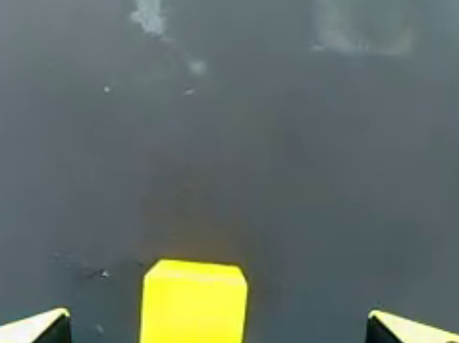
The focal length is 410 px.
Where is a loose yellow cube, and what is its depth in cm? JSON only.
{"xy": [193, 320], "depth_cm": 11.3}
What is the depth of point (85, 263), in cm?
14.2
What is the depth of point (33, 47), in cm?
15.0
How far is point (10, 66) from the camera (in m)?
0.149
